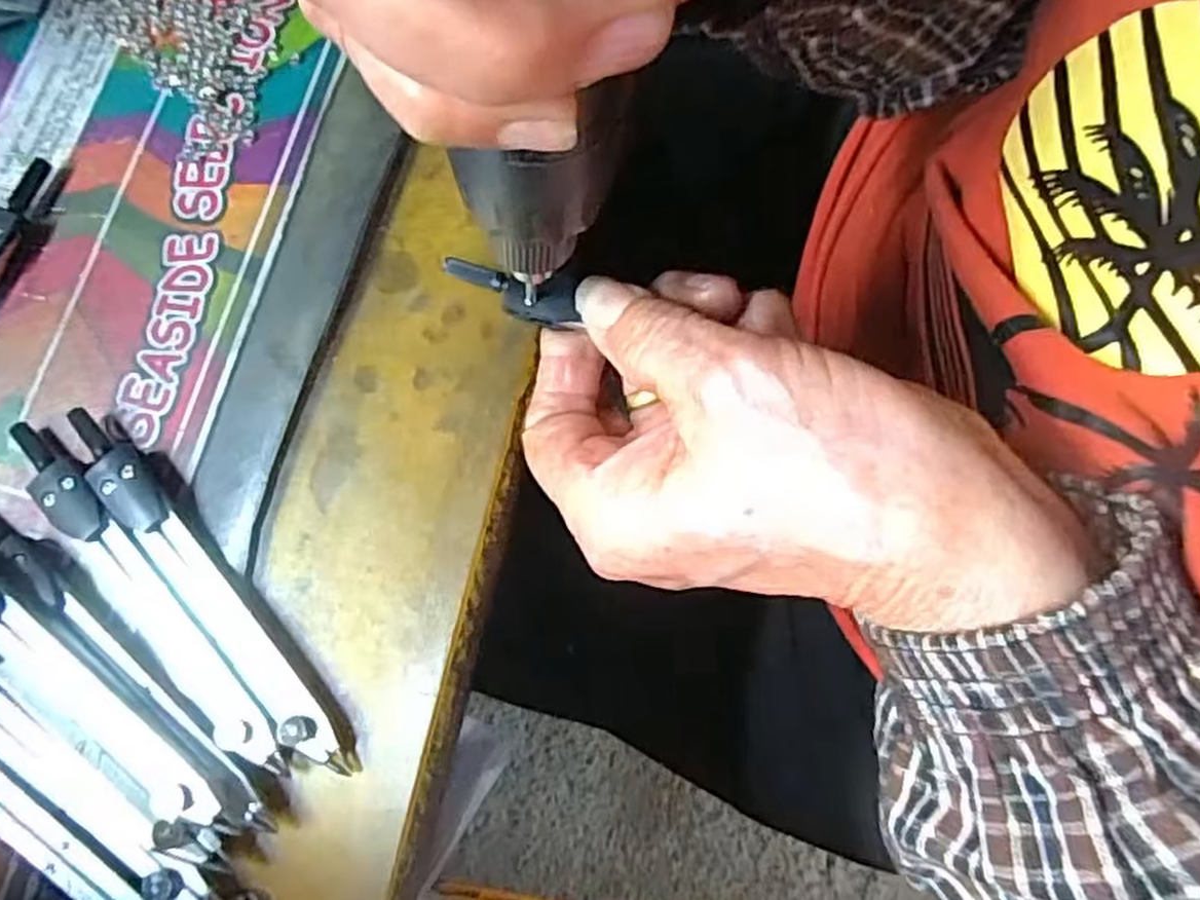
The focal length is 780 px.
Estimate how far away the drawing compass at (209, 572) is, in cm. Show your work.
Edge pixels: (75, 408), (350, 775)
True size ≈ 11.4 cm
Size in pixels = sqrt((350 - 75)^2 + (775 - 408)^2) = 459 px
Depth = focal length * true size / size in pixels = 780 * 11.4 / 459 = 19.4 cm
